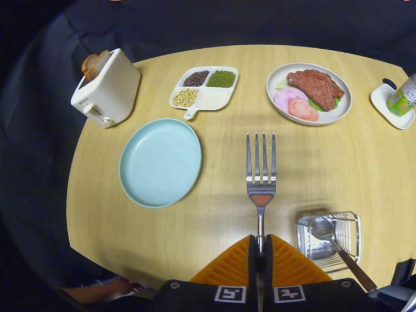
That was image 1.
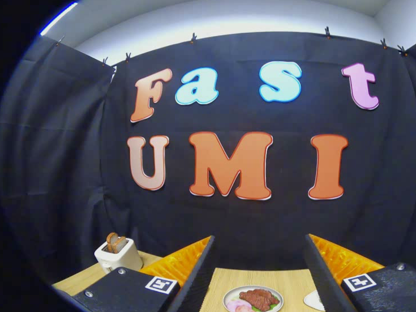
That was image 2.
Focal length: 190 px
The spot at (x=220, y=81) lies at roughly 75cm from the camera.
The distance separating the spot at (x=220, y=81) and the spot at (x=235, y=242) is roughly 81cm.
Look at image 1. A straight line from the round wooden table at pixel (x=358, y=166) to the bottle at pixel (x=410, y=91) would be 25cm long.
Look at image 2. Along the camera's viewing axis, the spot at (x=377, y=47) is 45cm out.
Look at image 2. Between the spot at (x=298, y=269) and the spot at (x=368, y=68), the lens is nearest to the spot at (x=368, y=68).
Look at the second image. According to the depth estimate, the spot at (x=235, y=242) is 73cm from the camera.
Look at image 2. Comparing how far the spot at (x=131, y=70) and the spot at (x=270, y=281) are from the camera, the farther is the spot at (x=131, y=70).
